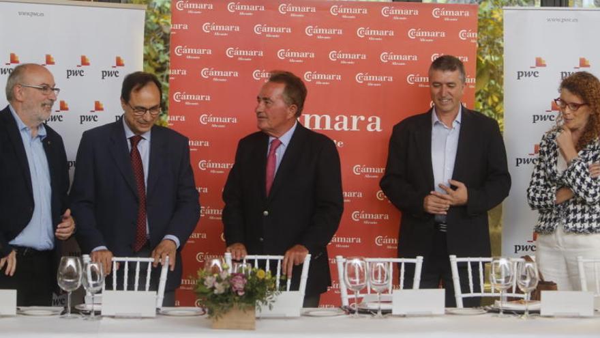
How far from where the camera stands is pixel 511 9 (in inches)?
228

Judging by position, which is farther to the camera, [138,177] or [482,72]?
[482,72]

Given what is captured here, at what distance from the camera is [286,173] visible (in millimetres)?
4891

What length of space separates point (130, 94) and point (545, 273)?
2420mm

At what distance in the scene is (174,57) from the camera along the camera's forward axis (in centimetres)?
576

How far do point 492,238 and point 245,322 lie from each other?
3.18 metres

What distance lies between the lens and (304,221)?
4.89 meters

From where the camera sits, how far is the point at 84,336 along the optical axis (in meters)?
2.88

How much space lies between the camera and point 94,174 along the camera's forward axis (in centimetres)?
477

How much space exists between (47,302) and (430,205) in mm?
2114

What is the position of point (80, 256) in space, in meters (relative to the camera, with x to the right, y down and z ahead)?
(-1.31, 0.52, 5.42)

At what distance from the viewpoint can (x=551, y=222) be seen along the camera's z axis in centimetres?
498

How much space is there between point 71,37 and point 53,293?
5.23 feet

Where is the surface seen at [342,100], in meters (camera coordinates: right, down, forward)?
(0.27, -0.44, 5.79)

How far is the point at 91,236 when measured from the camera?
451 cm

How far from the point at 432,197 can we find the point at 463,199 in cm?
17

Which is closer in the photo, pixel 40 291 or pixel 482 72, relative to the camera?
pixel 40 291

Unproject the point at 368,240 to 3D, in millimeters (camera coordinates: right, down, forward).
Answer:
(433, 448, 5738)

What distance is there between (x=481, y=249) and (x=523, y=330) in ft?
6.80

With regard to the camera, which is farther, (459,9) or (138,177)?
(459,9)

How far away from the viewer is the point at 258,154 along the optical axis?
4996 millimetres
